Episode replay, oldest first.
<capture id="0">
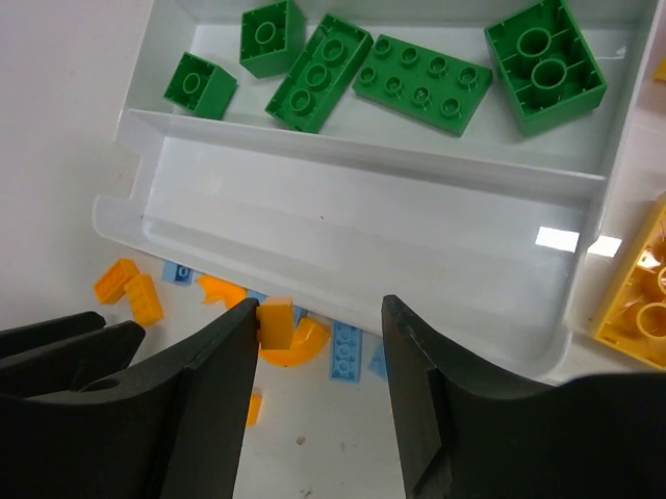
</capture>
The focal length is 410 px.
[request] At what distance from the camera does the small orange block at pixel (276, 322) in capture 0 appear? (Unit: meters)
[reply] 0.133
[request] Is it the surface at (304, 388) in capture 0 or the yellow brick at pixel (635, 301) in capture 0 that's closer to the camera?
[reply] yellow brick at pixel (635, 301) in capture 0
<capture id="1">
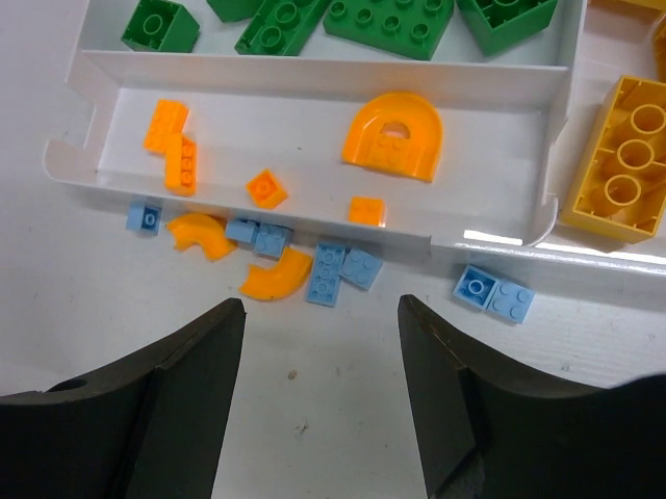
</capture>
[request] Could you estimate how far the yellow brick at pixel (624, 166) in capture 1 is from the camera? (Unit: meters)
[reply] 0.168
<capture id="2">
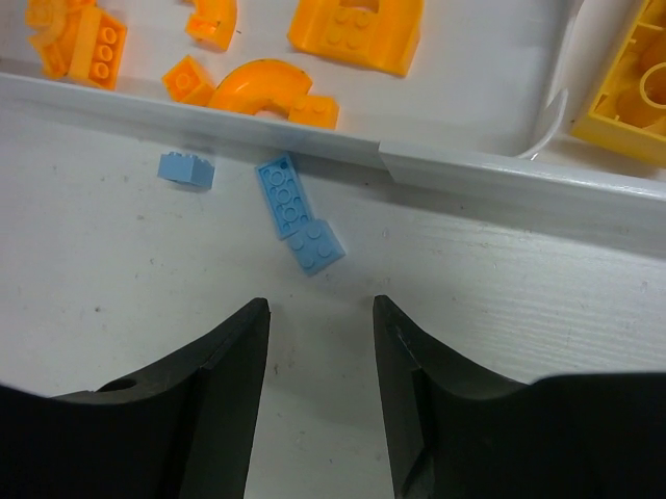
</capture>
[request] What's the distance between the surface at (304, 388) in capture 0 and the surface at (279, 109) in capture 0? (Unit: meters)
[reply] 0.157
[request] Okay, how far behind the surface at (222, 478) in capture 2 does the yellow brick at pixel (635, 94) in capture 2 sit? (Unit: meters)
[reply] 0.026
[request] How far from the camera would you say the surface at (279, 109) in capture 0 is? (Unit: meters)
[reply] 0.235
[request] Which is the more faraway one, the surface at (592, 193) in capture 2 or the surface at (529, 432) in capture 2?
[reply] surface at (592, 193) in capture 2
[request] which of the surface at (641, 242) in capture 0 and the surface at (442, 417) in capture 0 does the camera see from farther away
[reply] surface at (641, 242) in capture 0
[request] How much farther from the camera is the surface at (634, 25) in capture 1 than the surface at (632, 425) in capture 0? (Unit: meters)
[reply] 0.164
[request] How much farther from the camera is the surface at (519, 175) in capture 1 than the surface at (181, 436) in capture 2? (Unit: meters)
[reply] 0.129
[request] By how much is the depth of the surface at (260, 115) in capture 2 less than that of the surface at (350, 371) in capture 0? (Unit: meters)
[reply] 0.042
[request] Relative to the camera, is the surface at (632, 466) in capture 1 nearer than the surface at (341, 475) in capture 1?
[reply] yes
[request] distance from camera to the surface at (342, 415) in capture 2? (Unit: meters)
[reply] 0.160
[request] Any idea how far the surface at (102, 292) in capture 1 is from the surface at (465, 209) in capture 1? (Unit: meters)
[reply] 0.217
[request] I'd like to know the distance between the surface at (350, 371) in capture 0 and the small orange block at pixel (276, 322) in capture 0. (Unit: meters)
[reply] 0.091
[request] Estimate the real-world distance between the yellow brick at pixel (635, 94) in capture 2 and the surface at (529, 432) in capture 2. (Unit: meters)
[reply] 0.121
